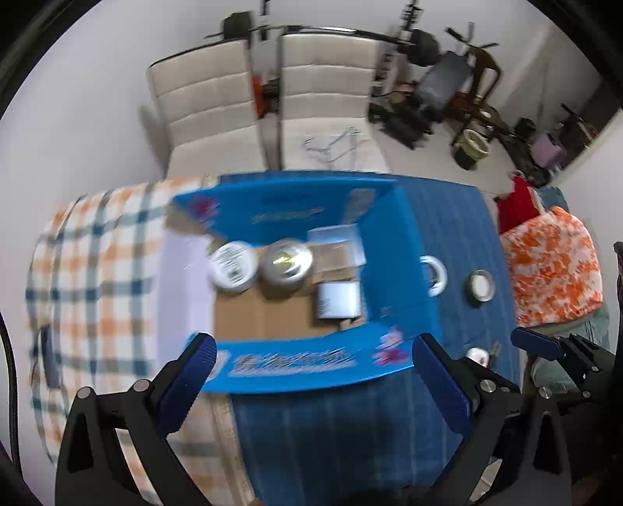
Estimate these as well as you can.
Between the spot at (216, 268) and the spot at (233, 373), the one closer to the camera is the spot at (233, 373).
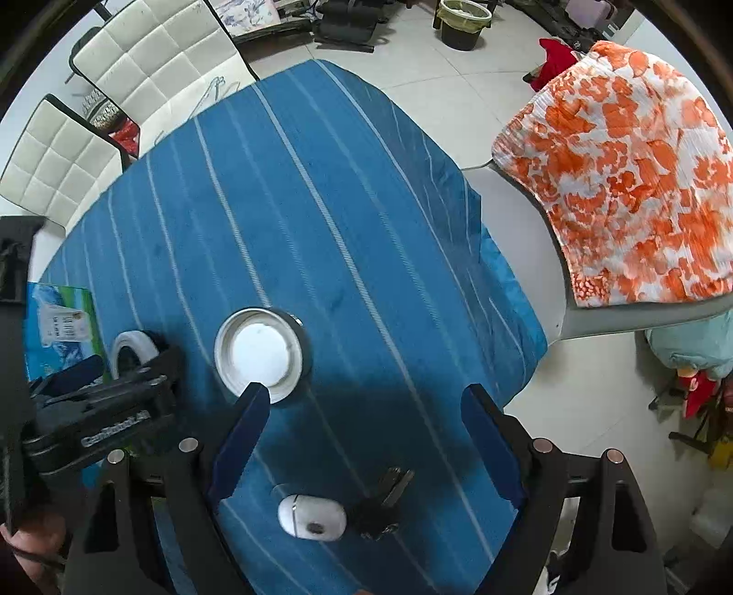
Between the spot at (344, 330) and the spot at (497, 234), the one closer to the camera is the spot at (344, 330).
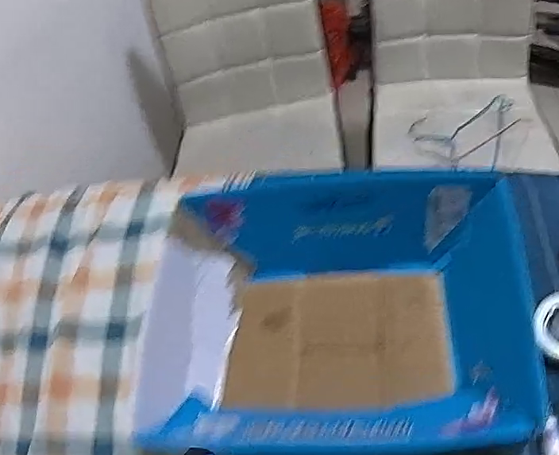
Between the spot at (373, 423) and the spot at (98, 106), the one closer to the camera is the spot at (373, 423).
